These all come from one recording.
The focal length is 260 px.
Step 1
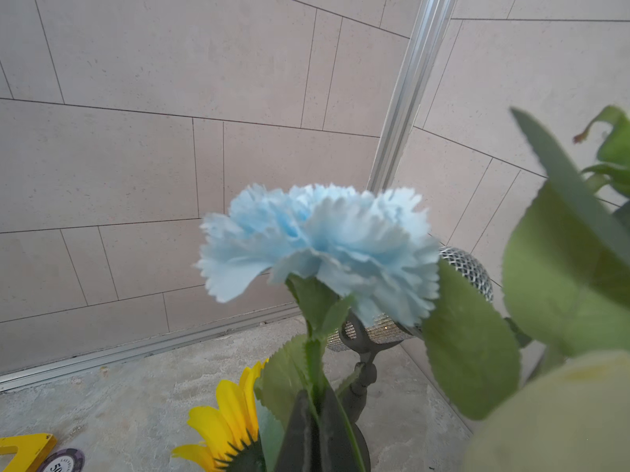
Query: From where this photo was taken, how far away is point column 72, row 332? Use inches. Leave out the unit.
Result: 15.6
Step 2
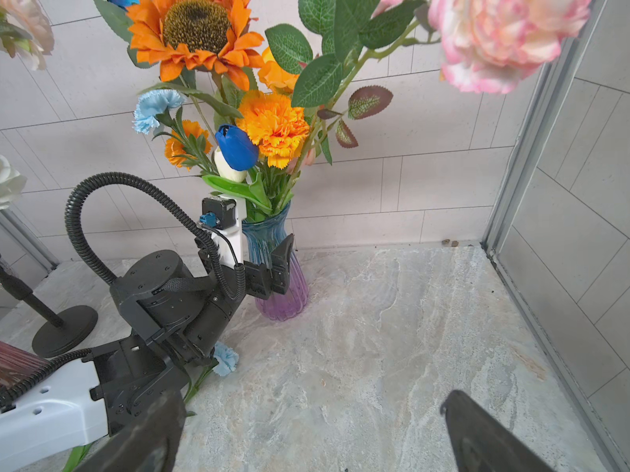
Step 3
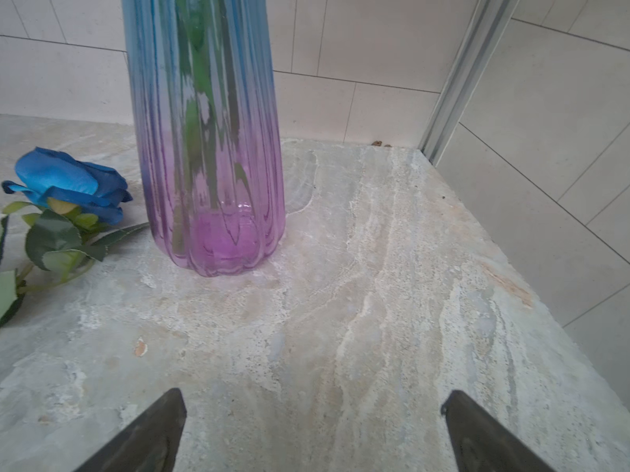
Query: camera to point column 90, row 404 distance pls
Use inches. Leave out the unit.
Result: 5.7
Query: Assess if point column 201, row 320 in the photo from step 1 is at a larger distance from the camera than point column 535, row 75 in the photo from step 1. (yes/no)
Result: yes
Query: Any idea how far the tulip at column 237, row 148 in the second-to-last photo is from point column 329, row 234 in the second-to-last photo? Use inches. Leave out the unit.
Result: 16.1
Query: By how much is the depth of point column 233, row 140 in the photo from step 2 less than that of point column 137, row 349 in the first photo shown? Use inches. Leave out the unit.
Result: 5.7
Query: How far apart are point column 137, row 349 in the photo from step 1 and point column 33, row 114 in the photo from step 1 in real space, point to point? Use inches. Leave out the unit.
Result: 12.3
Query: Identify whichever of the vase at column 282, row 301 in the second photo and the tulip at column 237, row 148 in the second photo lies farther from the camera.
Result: vase
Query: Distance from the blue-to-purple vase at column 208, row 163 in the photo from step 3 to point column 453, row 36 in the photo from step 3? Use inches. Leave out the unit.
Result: 15.7
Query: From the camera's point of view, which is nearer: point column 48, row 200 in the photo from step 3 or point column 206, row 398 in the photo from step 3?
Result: point column 206, row 398 in the photo from step 3
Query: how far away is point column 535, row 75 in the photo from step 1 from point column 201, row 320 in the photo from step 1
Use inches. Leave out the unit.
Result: 23.2
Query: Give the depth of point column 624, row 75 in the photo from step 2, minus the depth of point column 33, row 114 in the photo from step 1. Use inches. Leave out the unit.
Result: 2.3
